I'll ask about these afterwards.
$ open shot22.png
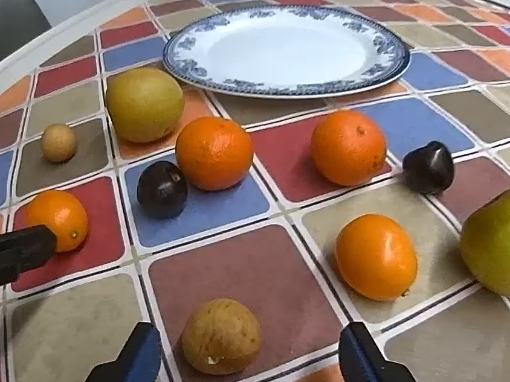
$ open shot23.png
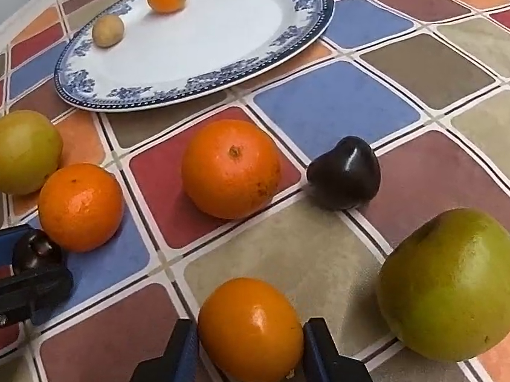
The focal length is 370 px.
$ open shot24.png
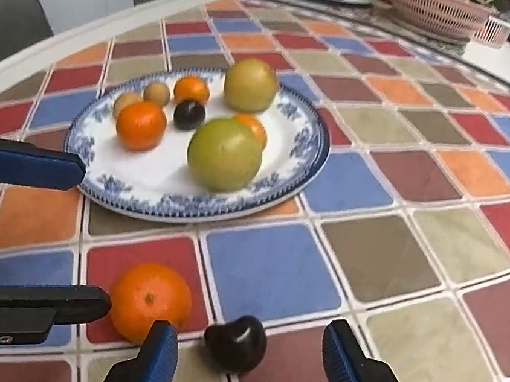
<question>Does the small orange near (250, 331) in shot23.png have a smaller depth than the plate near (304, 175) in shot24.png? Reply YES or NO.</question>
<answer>YES</answer>
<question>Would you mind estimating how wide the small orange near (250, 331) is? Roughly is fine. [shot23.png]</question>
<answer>~4 cm</answer>
